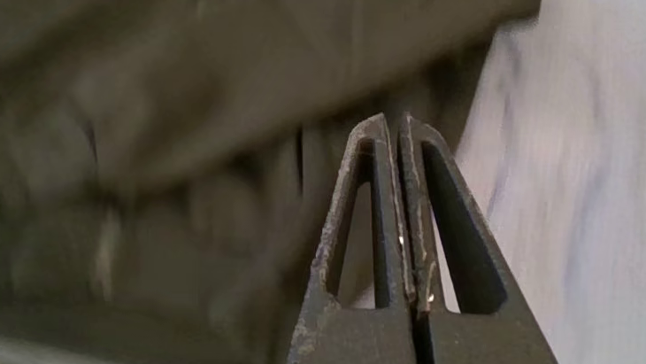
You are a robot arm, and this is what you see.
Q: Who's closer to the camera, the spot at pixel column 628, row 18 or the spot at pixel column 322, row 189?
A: the spot at pixel column 322, row 189
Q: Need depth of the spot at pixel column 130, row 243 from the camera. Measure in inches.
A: about 16.8 inches
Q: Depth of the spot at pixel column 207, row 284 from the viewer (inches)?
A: about 16.4 inches
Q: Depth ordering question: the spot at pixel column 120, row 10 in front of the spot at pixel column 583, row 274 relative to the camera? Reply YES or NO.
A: NO
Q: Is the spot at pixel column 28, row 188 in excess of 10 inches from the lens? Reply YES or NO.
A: YES
